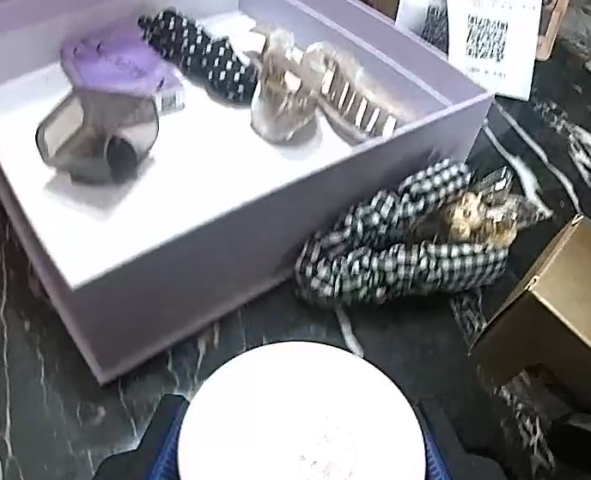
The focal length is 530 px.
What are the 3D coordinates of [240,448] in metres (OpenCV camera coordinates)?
(-0.010, 0.039, 0.094)

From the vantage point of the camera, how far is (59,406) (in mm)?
175

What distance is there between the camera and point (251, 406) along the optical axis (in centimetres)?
10.0

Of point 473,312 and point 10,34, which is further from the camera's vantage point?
point 10,34

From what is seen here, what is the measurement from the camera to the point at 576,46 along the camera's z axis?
164.5cm

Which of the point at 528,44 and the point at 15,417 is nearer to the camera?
the point at 15,417

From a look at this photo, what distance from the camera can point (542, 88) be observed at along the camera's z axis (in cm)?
38.8

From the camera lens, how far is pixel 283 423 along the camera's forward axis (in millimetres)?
99

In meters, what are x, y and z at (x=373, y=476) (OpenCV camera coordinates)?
(0.015, 0.046, 0.094)

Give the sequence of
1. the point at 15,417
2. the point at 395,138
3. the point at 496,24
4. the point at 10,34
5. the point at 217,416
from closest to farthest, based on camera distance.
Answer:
the point at 217,416
the point at 15,417
the point at 395,138
the point at 10,34
the point at 496,24

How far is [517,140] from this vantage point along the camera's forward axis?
1.076ft

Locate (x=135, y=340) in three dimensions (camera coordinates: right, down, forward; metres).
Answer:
(-0.057, 0.035, 0.178)

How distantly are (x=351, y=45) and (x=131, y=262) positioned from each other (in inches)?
8.74

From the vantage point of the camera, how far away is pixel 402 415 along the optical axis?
10.4 cm

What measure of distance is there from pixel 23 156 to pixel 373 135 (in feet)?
0.612

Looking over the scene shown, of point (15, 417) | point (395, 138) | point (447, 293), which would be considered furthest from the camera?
point (447, 293)

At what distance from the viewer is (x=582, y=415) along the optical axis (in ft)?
0.401

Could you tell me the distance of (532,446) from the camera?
189 millimetres

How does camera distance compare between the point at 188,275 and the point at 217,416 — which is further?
the point at 188,275

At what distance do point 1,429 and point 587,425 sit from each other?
193 mm

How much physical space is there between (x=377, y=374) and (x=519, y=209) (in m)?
0.157

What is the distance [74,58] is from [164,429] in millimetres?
263

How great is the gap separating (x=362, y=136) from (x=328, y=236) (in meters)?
0.095
